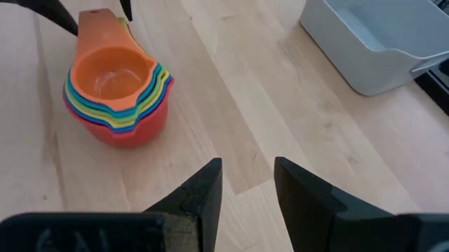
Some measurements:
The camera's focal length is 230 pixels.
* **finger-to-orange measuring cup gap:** 0.16 metres
